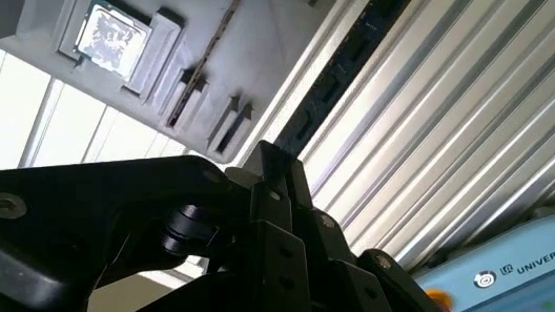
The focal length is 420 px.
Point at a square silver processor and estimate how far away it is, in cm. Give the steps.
Location: (111, 37)
Endpoints: (98, 66), (124, 14)
Apparent size = sqrt((124 - 98)^2 + (66 - 14)^2) = 58 px
Actual size ≈ 3.5 cm
Depth = focal length * actual size / apparent size = 420 * 3.5 / 58 = 25.3 cm
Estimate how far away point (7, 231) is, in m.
0.066
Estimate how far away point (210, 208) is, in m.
0.103
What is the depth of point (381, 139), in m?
0.301
